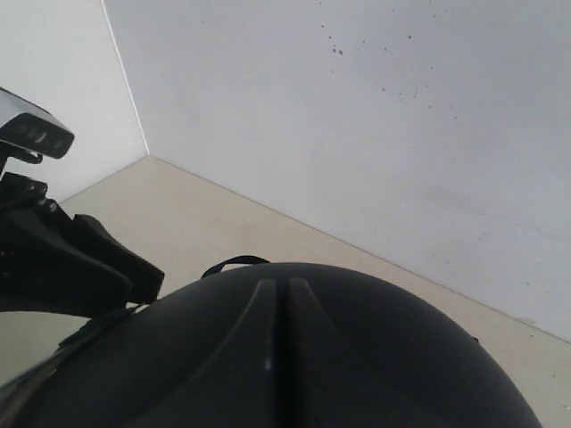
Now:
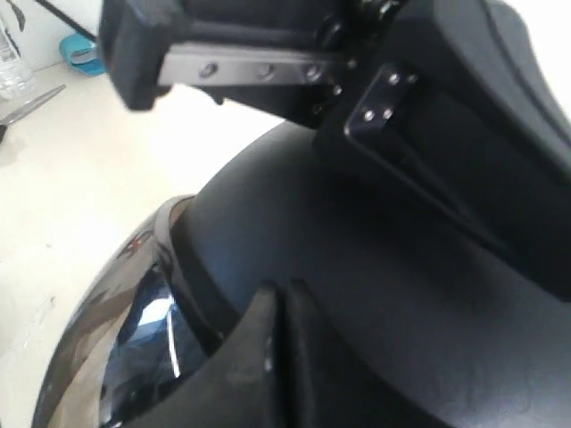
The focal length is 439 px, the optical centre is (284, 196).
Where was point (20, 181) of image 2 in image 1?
out of view
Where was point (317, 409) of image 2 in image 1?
on the gripper
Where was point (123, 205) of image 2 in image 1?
out of view
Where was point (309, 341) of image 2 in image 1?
on the gripper
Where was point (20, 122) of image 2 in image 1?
out of view
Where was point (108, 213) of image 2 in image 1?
out of view
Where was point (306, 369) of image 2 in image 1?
on the gripper
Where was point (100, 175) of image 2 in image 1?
out of view
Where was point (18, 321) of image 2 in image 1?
out of view
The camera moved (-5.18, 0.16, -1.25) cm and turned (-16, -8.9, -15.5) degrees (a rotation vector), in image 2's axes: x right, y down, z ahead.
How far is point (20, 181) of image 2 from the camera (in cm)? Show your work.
Match in image 1: out of view, so can't triangulate
Estimated depth: about 65.0 cm
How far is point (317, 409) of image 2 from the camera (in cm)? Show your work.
Match in image 1: it moves with the camera, so can't triangulate
Estimated depth: about 6.3 cm
